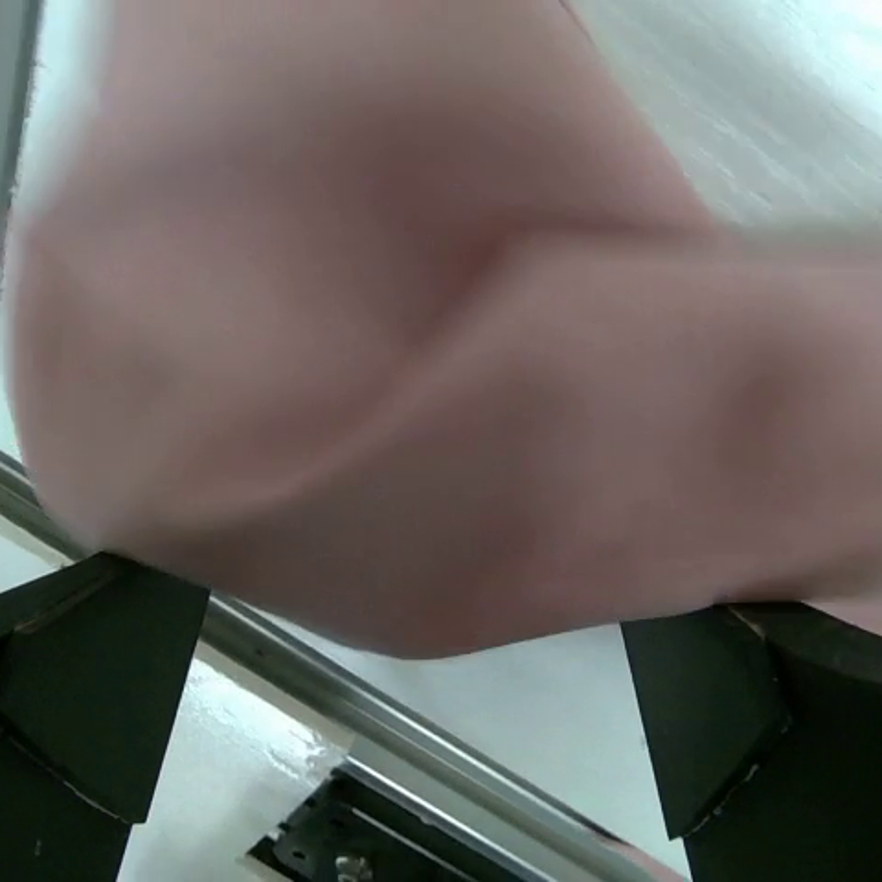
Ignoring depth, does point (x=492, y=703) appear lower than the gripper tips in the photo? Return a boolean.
true
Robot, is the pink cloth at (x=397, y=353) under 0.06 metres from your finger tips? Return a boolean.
true
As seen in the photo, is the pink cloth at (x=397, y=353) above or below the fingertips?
above
